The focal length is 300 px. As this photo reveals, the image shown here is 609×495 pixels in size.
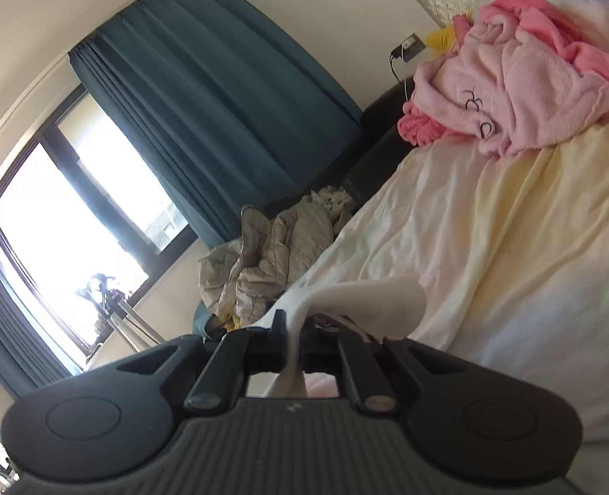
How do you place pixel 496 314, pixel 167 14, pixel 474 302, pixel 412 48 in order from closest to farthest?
pixel 496 314, pixel 474 302, pixel 412 48, pixel 167 14

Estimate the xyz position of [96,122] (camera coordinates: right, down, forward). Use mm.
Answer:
(-1362, -826, 1475)

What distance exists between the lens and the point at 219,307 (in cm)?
117.3

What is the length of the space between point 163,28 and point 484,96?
188.9 cm

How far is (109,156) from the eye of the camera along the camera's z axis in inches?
59.96

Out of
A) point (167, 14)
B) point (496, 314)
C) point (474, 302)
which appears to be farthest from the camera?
point (167, 14)

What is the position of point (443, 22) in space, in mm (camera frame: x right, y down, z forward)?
(516, -813, 760)

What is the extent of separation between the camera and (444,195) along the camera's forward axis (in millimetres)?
403

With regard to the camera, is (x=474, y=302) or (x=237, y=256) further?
(x=237, y=256)

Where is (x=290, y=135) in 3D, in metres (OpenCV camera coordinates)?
(-0.080, -0.646, 1.637)

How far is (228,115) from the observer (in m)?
1.49

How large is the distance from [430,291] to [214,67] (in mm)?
1755

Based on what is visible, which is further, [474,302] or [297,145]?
[297,145]

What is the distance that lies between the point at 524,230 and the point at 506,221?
2.4 centimetres

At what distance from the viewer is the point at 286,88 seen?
1.62 metres

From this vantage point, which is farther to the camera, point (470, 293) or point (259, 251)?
point (259, 251)

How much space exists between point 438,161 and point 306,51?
1.61m

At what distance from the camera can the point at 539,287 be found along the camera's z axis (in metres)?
0.19

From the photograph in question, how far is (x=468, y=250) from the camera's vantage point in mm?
294

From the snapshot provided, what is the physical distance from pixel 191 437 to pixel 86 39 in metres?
2.25

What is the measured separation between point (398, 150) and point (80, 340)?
7.012 feet

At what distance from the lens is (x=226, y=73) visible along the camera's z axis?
1505mm

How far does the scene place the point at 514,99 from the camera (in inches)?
11.96
